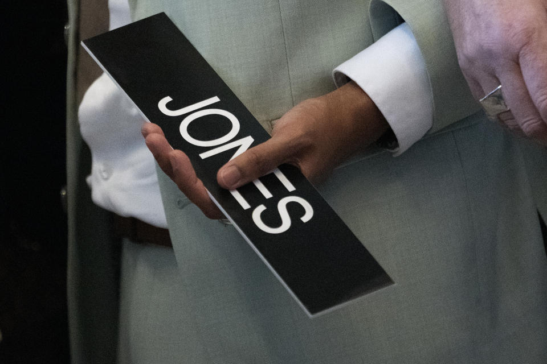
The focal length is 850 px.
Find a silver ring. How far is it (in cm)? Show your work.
Position in the image: (496, 106)
Endpoints: (489, 93), (505, 120)
Span in the image = sqrt((505 - 489)^2 + (120 - 93)^2) = 31 px
True span: about 2.4 cm
Depth = focal length * true span / span in the image = 850 * 2.4 / 31 = 65.8 cm
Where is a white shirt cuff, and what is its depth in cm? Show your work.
Position in the image: (394, 84)
Endpoints: (376, 42), (419, 139)
Span in the image = sqrt((419 - 376)^2 + (139 - 42)^2) = 106 px
True span: about 8.4 cm
Depth = focal length * true span / span in the image = 850 * 8.4 / 106 = 67.4 cm
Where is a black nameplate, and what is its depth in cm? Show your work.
Position in the image: (226, 136)
Endpoints: (119, 29), (356, 297)
Span in the image = sqrt((356 - 119)^2 + (297 - 29)^2) = 358 px
True span: about 25.6 cm
Depth = focal length * true span / span in the image = 850 * 25.6 / 358 = 60.8 cm
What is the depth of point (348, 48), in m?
0.696
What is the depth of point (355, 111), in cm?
67.0
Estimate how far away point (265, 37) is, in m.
0.674
